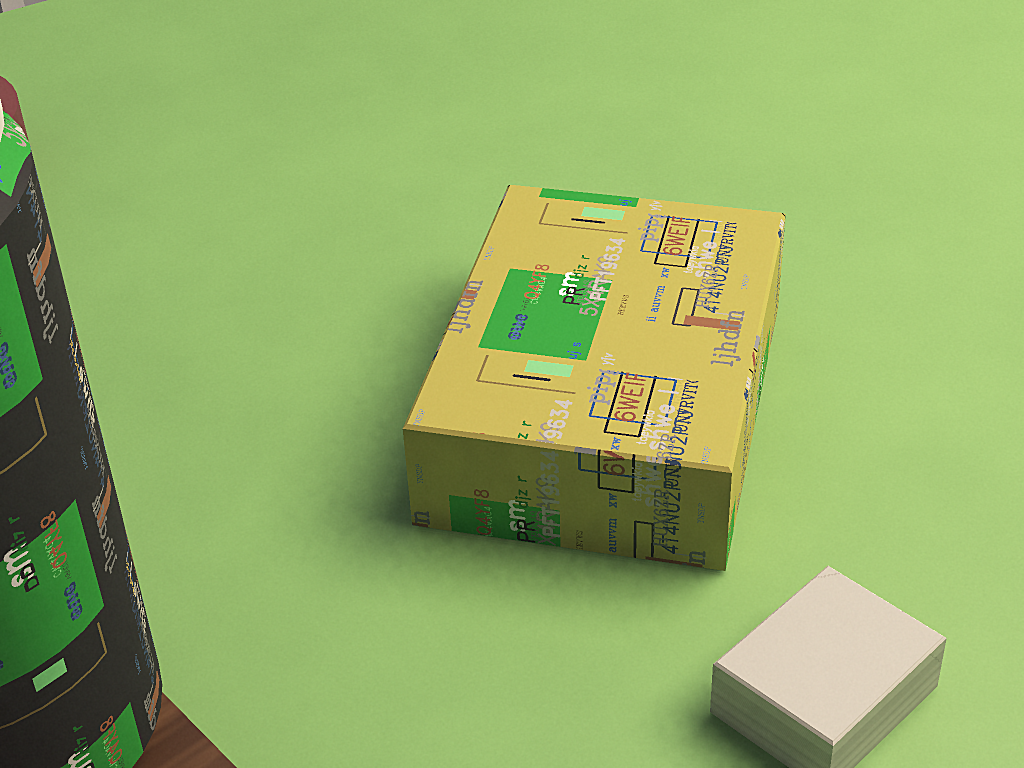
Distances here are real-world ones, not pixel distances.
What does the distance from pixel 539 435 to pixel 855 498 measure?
0.245 feet

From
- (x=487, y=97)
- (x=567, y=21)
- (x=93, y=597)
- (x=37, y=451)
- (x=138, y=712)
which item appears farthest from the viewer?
(x=567, y=21)

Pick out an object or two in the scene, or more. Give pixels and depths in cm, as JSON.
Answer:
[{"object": "block", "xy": [826, 674], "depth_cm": 31.7}]

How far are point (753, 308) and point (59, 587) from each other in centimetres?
16.8

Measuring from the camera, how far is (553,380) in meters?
0.36

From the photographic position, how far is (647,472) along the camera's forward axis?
34.5cm

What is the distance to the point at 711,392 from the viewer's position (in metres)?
0.36

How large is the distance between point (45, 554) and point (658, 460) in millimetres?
125

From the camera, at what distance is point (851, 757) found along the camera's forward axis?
0.32 meters

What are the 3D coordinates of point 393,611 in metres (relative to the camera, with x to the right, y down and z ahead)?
(-0.024, 0.047, 0.353)

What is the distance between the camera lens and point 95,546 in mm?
287

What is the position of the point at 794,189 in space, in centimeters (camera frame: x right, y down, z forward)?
(7.7, -5.3, 46.7)

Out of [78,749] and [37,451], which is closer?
[37,451]

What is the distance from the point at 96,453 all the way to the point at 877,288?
22.0cm

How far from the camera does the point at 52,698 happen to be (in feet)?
0.95

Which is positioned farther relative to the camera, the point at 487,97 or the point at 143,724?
the point at 487,97

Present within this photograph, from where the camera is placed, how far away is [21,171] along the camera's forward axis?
252mm

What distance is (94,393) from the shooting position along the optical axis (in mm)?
410
